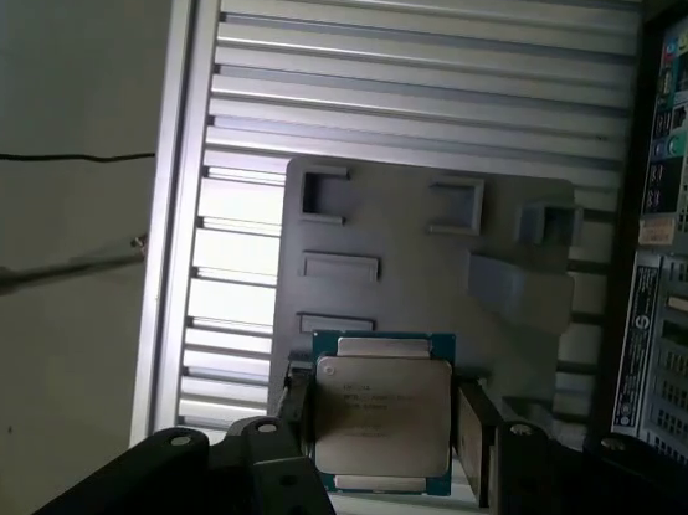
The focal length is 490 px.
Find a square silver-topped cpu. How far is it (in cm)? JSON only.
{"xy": [383, 410], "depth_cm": 15.5}
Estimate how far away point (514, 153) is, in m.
0.371
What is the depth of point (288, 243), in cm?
37.2
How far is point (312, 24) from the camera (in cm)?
37.2
